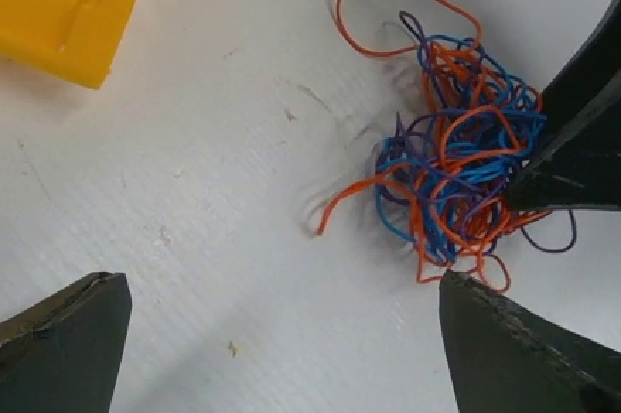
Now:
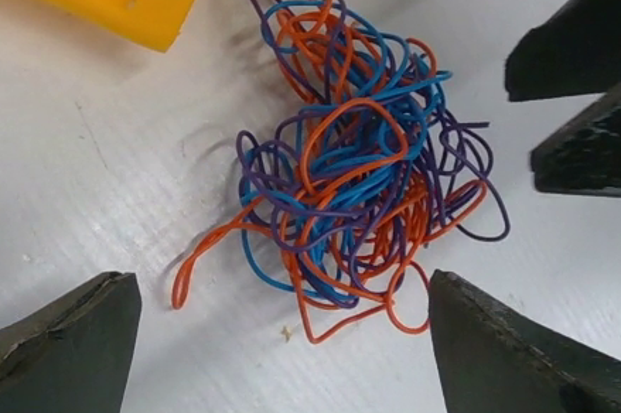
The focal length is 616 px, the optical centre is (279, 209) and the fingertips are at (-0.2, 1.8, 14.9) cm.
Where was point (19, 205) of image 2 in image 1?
out of view
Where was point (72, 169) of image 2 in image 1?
[17, 203]
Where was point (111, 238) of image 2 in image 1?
[57, 266]
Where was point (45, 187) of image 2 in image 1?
out of view
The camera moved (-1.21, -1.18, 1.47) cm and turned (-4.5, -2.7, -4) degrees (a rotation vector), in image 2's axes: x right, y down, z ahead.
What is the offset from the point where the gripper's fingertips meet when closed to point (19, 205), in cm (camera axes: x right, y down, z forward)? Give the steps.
Same point in image 1: out of view, so can't triangulate
Depth ~ 19.3 cm
Right of the camera = (x - centre x) * depth / focal length = (19 - 279) * 19.3 / 616 = -8.1 cm
Down from the camera = (y - centre y) * depth / focal length = (205 - 209) * 19.3 / 616 = -0.1 cm
Offset = (right, down, depth) - fingertips = (-8.1, -0.1, 19.3) - (-0.2, 1.8, 14.9) = (-7.9, -1.9, 4.4) cm
Would the fingertips close on that exact spot? no
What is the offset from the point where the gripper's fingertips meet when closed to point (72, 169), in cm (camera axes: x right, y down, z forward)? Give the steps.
Same point in image 1: (17, 203)
Lens distortion: small
Corrected for the turn = (17, 203) rotated by (4.5, 2.7, 4) degrees = (52, 138)
Shift in y = 138 - 169 = -31 px
Pixels from centre = 138 - 209 = -71 px
Depth = (focal length * move down - pixels from centre * move ahead) / shift = (616 * (-1.18) - (-71) * 1.47) / (-31) = (-726.88 - (-104.37)) / (-31) = -622.51 / (-31) = 20.1 cm
Right of the camera = (x - centre x) * depth / focal length = (72 - 279) * 20.1 / 616 = -6.8 cm
Down from the camera = (y - centre y) * depth / focal length = (169 - 209) * 20.1 / 616 = -1.3 cm
Offset = (right, down, depth) - fingertips = (-6.8, -1.3, 20.1) - (-0.2, 1.8, 14.9) = (-6.6, -3.1, 5.2) cm
Would the fingertips close on that exact spot? no
